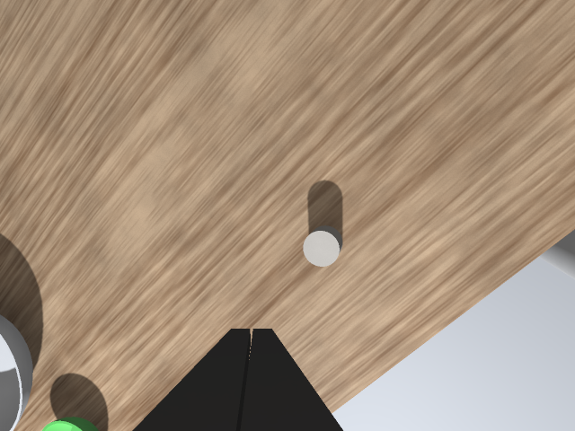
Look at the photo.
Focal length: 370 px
For point (335, 136) versus point (152, 187), closer to the camera is point (335, 136).
Looking at point (552, 415) and point (222, 68), the camera sits closer to point (222, 68).
Taking depth into account, point (259, 111) and the cap at (322, 246) are 0.14 metres apart.
